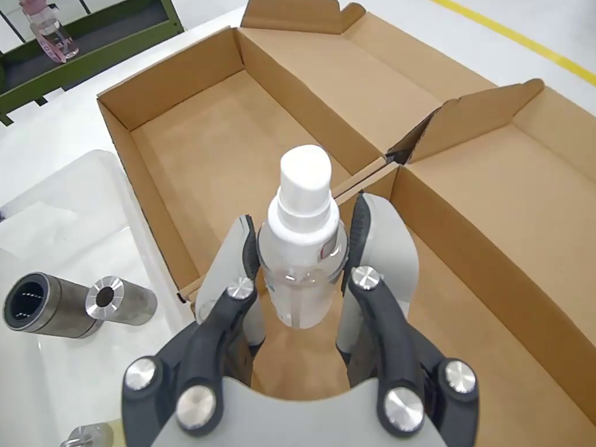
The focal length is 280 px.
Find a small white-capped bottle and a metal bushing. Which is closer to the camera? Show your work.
Small white-capped bottle: at (302, 240), depth: about 9.3 cm
Metal bushing: at (44, 303), depth: about 22.1 cm
Comparison: 9.3 < 22.1
Closer to the camera: small white-capped bottle
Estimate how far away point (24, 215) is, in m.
0.252
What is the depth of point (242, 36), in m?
0.377
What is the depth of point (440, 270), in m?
0.260
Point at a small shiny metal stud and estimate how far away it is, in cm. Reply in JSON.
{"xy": [367, 278], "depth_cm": 9.0}
